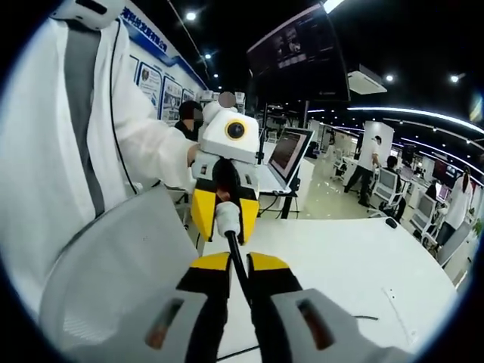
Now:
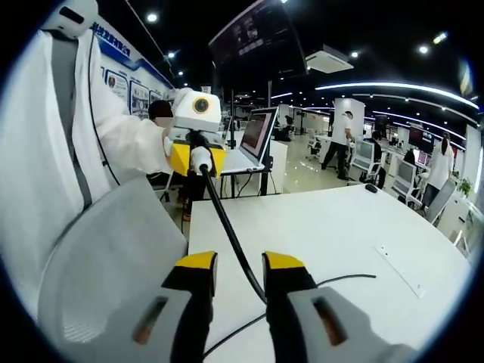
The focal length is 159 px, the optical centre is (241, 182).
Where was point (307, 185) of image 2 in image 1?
[327, 207]
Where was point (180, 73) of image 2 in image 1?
[215, 76]
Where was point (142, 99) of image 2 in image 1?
[175, 96]
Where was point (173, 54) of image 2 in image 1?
[210, 56]
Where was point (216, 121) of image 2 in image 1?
[251, 150]
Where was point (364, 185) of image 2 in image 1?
[385, 219]
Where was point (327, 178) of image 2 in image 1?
[348, 202]
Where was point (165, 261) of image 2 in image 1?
[174, 274]
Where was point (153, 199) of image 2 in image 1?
[171, 212]
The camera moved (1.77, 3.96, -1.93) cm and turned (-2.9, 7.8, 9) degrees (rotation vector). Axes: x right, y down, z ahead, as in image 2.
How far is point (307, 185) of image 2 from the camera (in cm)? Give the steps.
In image 1: (327, 207)
Lens distortion: too large to triangulate
Depth: about 282.1 cm
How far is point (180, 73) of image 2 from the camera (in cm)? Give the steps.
In image 1: (215, 76)
Lens distortion: too large to triangulate
Depth: about 338.4 cm
